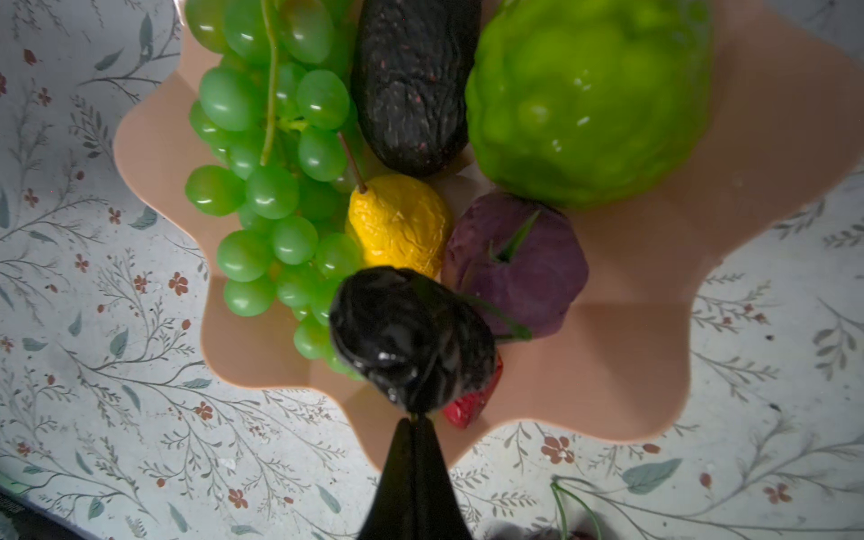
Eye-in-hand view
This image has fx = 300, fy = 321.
After a quarter turn clockwise of the image, which of the purple fruit located at 523,272 or the black avocado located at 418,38 lies closer to the right edge?

The black avocado.

Suppose the image is rotated 180 degrees. Which of the black avocado or the purple fruit located at 523,272 would end up nearer the bottom edge?

The black avocado.

In the picture, is moving to the bowl located at 601,379 from the centre a move towards or away from the left edge?

Away from.

